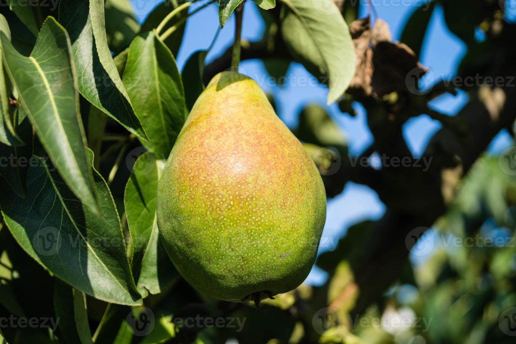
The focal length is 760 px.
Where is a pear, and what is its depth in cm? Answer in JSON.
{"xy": [239, 198], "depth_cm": 29.6}
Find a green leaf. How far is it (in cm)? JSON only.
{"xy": [146, 226], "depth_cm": 33.8}
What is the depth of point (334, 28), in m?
0.351
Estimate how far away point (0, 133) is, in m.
0.278
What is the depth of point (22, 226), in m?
0.304
